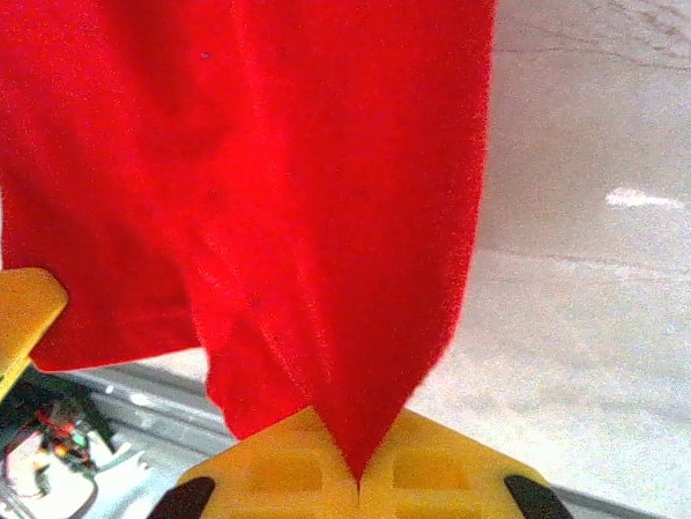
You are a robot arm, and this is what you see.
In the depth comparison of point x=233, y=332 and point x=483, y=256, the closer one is point x=483, y=256.
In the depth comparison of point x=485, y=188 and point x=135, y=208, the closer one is point x=485, y=188.
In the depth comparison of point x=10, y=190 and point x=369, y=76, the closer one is point x=369, y=76.
